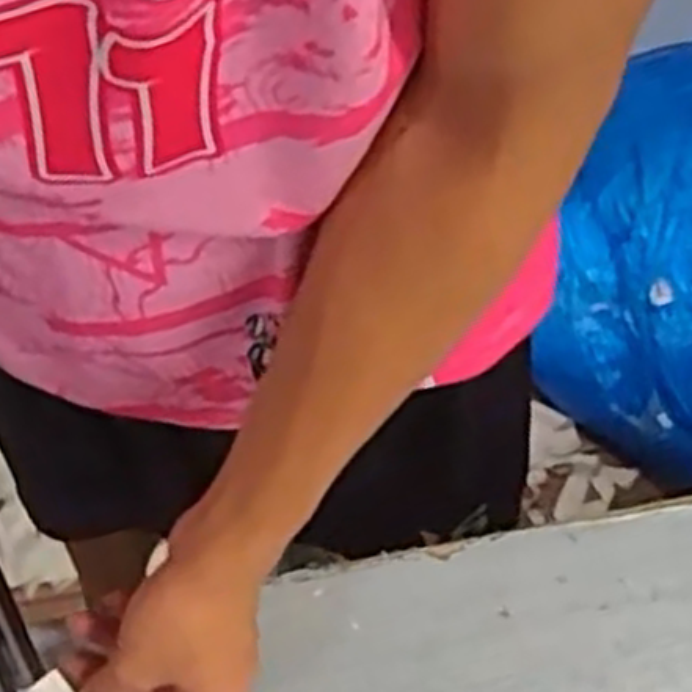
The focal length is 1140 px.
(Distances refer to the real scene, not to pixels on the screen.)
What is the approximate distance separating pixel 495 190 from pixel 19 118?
14.0cm

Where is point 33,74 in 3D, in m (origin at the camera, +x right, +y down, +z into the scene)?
(-0.082, -0.072, 0.300)

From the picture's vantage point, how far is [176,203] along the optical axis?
367mm

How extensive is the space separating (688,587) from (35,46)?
0.445 metres

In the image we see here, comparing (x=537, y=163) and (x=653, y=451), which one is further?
(x=653, y=451)

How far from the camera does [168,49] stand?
0.286 metres

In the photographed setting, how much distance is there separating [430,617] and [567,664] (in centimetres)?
7.2

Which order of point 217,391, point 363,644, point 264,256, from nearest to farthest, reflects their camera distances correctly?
point 264,256
point 217,391
point 363,644

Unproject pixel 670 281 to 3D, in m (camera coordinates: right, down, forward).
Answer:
(0.347, -0.068, 1.248)

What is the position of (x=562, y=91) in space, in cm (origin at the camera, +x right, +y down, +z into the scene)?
(5.9, -6.9, 31.7)

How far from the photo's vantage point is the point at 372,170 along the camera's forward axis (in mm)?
376

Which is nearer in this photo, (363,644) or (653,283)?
(363,644)

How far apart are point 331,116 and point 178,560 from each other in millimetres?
236

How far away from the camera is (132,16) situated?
0.268 meters

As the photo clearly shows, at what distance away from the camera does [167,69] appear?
293 mm

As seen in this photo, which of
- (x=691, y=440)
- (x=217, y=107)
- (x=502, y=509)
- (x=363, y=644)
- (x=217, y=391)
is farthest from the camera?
(x=691, y=440)

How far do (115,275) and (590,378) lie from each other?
0.945 metres

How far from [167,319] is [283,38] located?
20.8 centimetres

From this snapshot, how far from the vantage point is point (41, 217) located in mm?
454

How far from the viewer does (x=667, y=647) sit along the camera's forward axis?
22.93 inches

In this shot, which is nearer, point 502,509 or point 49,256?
point 49,256

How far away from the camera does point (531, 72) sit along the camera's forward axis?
307 millimetres

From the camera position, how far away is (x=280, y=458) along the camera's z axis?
44.5cm
